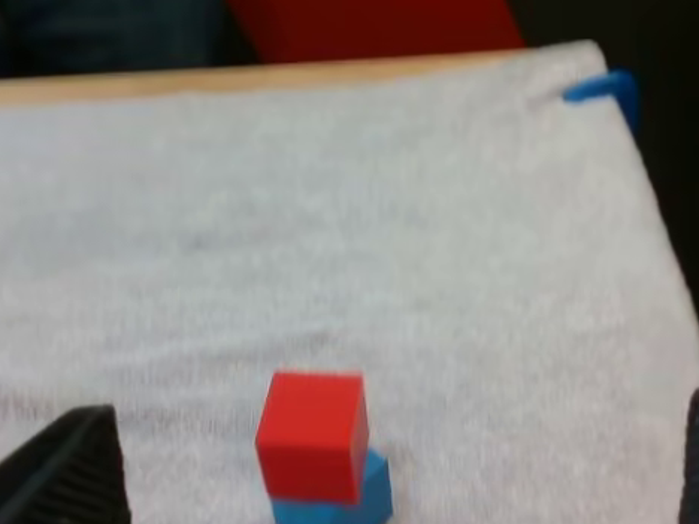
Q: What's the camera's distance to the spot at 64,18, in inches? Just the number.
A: 32.0
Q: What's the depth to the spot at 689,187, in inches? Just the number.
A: 44.5
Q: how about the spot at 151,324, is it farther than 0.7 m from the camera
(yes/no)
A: No.
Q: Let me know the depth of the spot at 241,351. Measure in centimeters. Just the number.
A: 51.6
